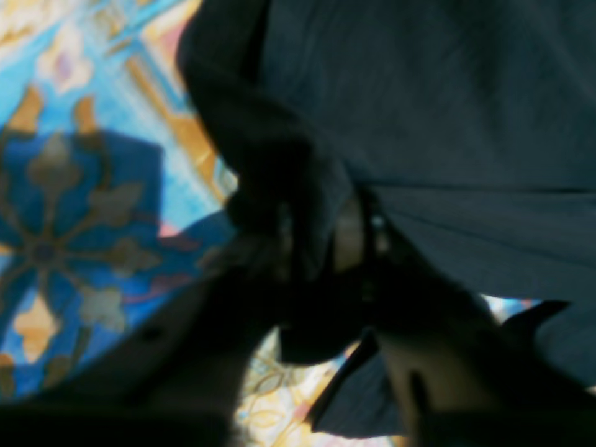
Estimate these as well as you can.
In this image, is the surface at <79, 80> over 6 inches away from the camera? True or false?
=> false
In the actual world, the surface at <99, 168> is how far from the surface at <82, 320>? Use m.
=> 0.049 meters
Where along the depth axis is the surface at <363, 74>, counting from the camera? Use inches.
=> 4.7 inches
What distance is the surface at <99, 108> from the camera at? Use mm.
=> 103 millimeters
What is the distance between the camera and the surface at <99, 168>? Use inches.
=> 4.2 inches
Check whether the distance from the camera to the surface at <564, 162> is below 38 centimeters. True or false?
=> true
